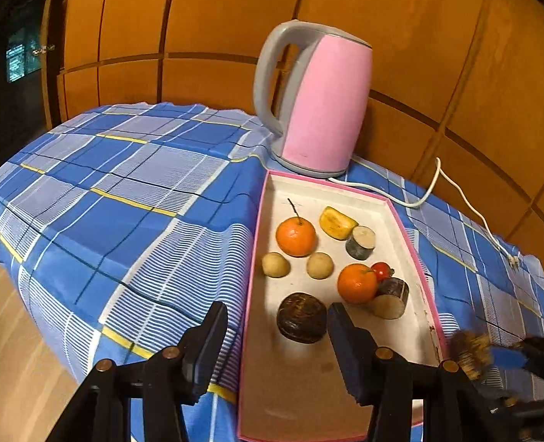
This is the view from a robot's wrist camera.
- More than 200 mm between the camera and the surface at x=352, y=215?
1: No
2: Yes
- 2: Yes
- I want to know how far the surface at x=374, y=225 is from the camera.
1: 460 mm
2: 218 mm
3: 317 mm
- 3: 317 mm
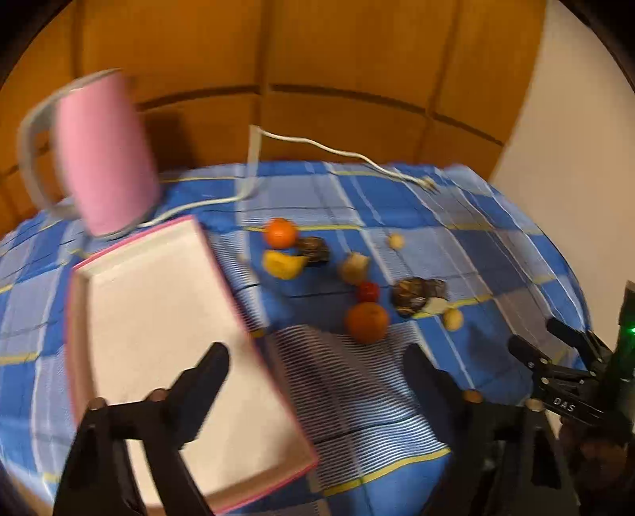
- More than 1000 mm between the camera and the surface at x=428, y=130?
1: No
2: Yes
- 1: No
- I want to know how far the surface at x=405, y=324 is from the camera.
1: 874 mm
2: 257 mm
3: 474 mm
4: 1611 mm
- 2: 257 mm
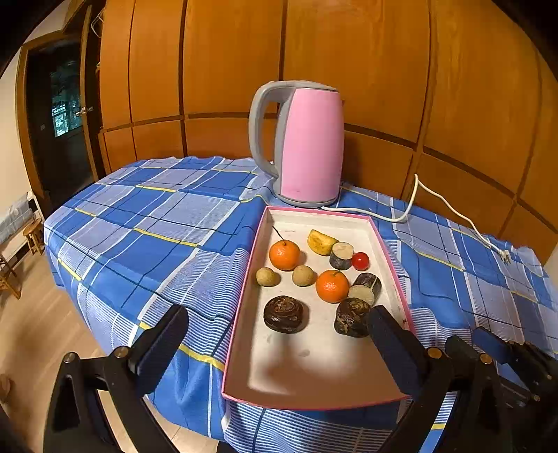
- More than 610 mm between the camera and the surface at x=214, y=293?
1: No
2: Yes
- 1: No
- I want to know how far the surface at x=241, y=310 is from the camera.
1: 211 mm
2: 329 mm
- 1: 211 mm
